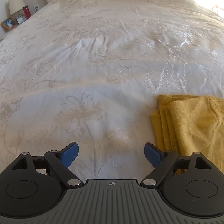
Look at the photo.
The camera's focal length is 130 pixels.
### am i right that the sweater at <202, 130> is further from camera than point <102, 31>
no

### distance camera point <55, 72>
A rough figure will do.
approximately 24cm

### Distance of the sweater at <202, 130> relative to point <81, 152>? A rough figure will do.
approximately 18cm

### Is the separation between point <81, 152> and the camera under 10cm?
no

